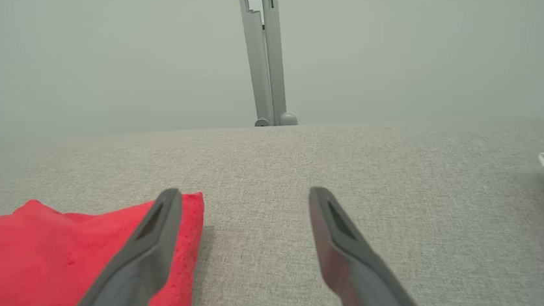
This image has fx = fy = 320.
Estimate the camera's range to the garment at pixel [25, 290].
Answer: 7.4 inches
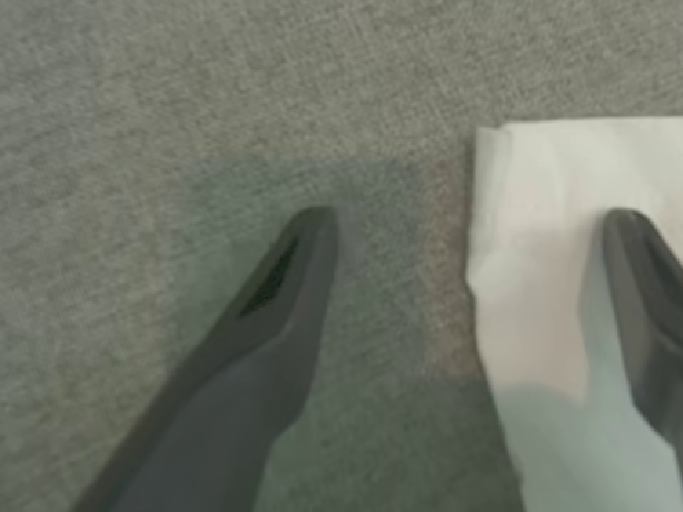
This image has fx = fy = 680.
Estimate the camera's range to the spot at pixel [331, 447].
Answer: 4.1 inches
